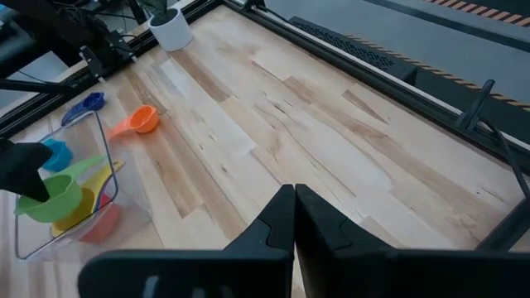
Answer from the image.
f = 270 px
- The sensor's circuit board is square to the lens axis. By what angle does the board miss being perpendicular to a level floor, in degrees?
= 52
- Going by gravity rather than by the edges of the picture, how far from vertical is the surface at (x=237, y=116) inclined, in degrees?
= 90
